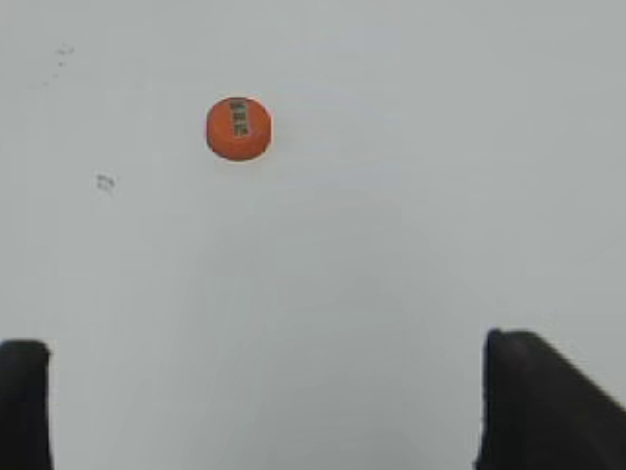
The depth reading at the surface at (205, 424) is 0.350 meters.
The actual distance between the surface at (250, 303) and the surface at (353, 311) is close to 0.041 meters.
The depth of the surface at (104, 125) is 0.425 meters.
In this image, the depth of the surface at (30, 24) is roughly 0.456 meters.
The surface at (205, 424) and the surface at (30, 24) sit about 0.223 meters from each other.
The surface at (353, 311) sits 0.383 meters from the camera.
